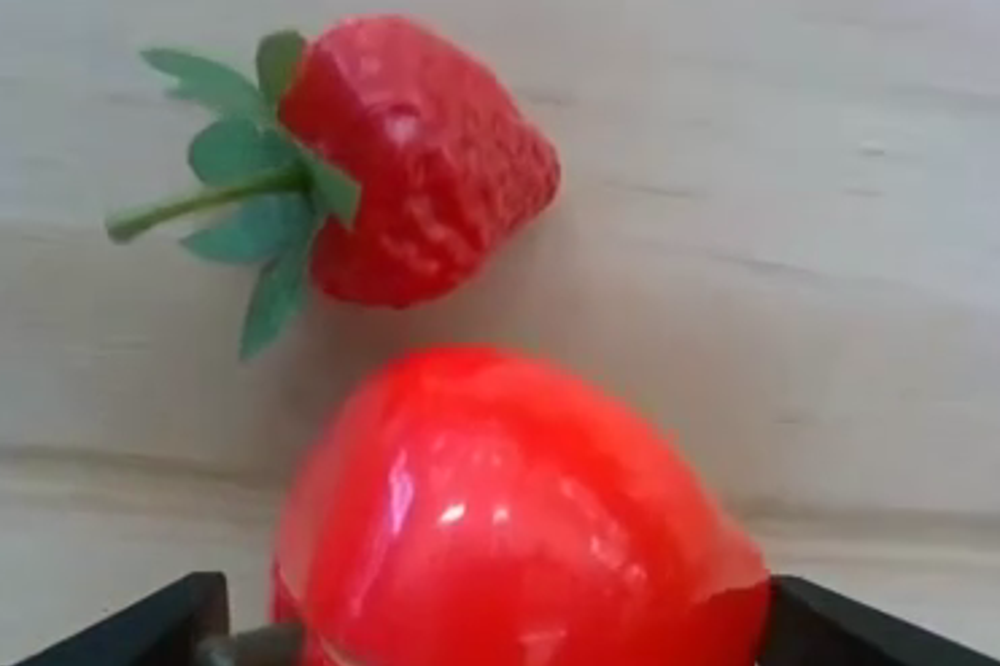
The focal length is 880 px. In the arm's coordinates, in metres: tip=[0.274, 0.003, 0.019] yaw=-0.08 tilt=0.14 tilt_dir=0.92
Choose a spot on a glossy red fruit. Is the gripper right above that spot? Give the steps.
Glossy red fruit: at (526, 581)
Where the gripper would land: (497, 612)
Offset right in the picture ≈ -0.001 m
Offset up in the picture ≈ 0.014 m
Picture right, in the arm's axes = (cos(yaw), sin(yaw)) = (cos(-0.08), sin(-0.08)) = (0.997, -0.080)
Picture up, in the arm's axes = (-sin(yaw), cos(yaw)) = (0.080, 0.997)
Move = offset right × picture right + offset up × picture up = -0.001 × (0.997, -0.080) + 0.014 × (0.080, 0.997) = (0.000, 0.014) m
New position = tip + move = (0.274, 0.003) + (0.000, 0.014) = (0.274, 0.017) m
Distance to move = √(0.000² + 0.014²) = 0.014 m
Lined up (within 0.02 m)? 0.014 < 0.02, so yes
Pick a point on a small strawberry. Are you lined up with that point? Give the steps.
Small strawberry: at (376, 157)
Where the gripper would land: (497, 612)
Offset right in the picture ≈ -0.015 m
Offset up in the picture ≈ 0.054 m
Picture right, in the arm's axes = (cos(yaw), sin(yaw)) = (cos(-0.08), sin(-0.08)) = (0.997, -0.080)
Picture up, in the arm's axes = (-sin(yaw), cos(yaw)) = (0.080, 0.997)
Move = offset right × picture right + offset up × picture up = -0.015 × (0.997, -0.080) + 0.054 × (0.080, 0.997) = (-0.011, 0.055) m
New position = tip + move = (0.274, 0.003) + (-0.011, 0.055) = (0.263, 0.058) m
Distance to move = √((-0.011)² + 0.055²) = 0.056 m
Lined up (within 0.02 m)? 0.056 ≥ 0.02, so no
